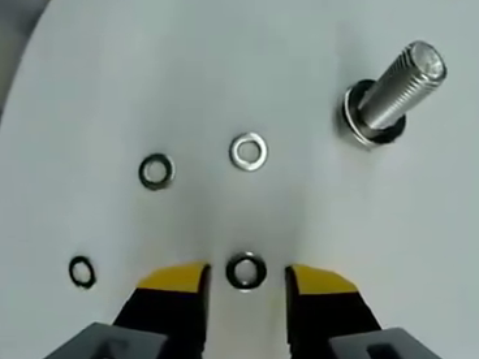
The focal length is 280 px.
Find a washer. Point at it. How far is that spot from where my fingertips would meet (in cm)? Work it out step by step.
Where the fingertips would meet: at (244, 273), depth ≈ 12.5 cm
Washer: at (250, 138), depth ≈ 14.1 cm
Forward = object depth - fingertip depth = 14.1 - 12.5 = 1.6 cm
Right of the fingertips ≈ 0.3 cm
Down from the fingertips ≈ -6.7 cm
Total distance = √(forward² + right² + down²) = √(1.6² + 0.3² + (-6.7)²) = 6.9 cm
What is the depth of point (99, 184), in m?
0.136
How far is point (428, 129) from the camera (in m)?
0.141
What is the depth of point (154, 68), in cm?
15.5
